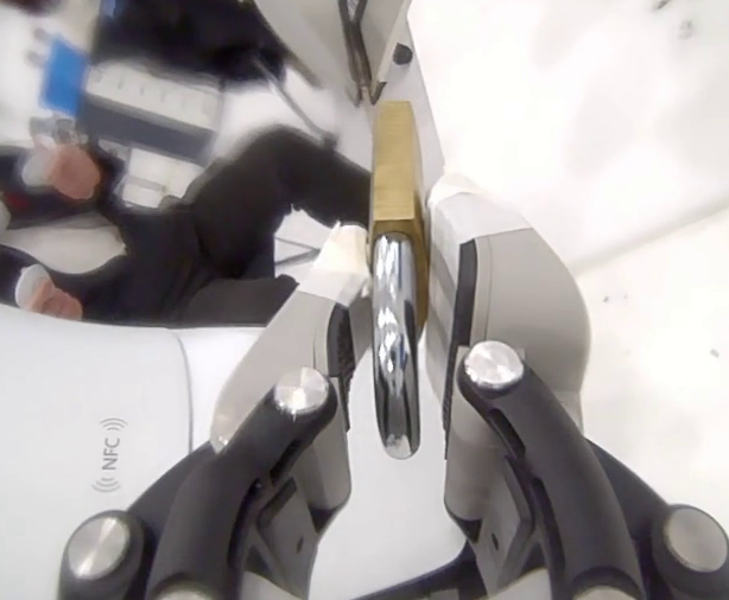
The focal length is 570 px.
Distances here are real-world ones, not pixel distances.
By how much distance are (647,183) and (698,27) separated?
7.4cm

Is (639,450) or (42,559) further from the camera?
(42,559)

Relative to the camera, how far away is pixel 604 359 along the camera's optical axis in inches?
10.26

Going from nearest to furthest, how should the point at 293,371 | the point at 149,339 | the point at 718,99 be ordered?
the point at 293,371, the point at 718,99, the point at 149,339

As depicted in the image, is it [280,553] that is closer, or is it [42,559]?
[280,553]

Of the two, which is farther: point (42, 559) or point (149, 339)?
point (149, 339)

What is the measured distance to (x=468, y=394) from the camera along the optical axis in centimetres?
8.4

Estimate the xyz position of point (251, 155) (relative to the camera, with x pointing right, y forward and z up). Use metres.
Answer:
(-0.225, 1.127, 0.286)

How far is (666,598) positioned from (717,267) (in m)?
0.19

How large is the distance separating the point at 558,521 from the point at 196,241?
3.813ft

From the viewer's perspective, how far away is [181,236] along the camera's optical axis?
115.4cm

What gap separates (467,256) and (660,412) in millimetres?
183

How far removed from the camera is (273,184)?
1126 mm

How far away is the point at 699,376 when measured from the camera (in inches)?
8.58

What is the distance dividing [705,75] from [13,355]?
371mm

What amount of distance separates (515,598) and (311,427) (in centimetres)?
3.4

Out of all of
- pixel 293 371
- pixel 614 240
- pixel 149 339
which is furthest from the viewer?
pixel 149 339

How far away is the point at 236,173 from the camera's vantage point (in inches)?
44.68

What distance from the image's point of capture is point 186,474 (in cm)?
7.9

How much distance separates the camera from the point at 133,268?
1095 mm

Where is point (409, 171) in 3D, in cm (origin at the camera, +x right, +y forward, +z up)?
(0.8, 11.0, 2.5)

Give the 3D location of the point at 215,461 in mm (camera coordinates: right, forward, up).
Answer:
(-19, 78, -21)

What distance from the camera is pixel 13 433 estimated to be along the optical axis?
0.29 meters
